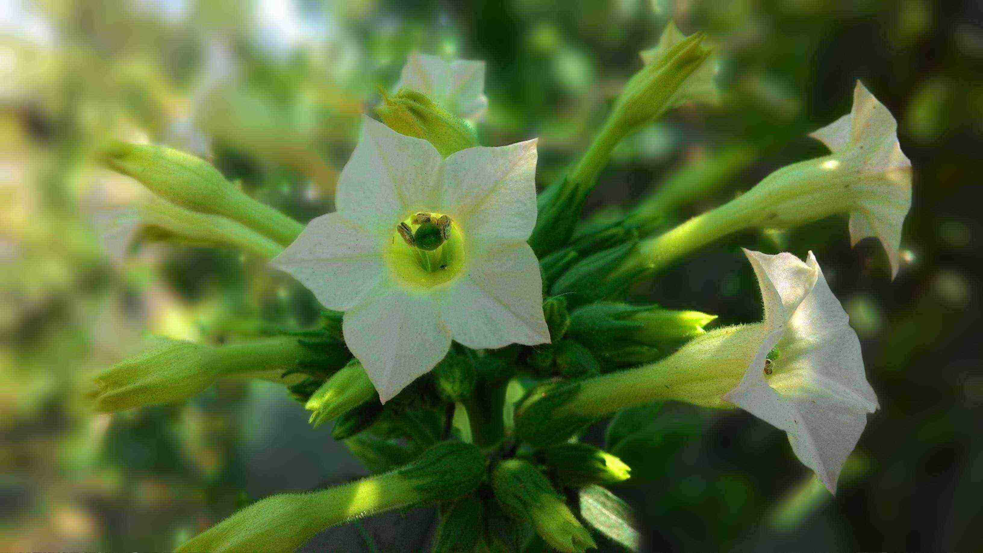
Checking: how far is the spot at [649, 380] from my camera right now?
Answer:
17.6 centimetres
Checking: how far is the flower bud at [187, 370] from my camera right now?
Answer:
17.8 centimetres
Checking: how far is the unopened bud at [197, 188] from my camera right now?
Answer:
18.9 centimetres
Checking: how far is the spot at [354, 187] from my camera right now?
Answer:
15.4 centimetres
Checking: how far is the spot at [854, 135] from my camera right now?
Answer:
18.3 centimetres
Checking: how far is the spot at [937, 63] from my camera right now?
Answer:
23.3 centimetres
